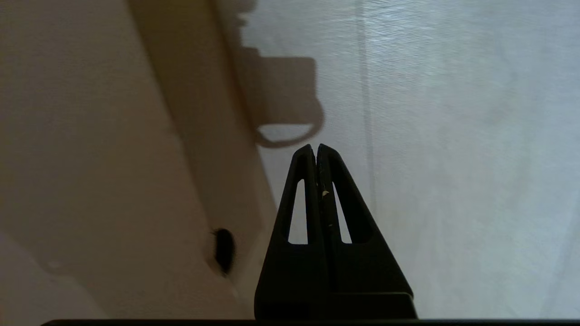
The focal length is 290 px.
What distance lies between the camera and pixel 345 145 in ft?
0.933

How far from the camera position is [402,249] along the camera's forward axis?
351mm
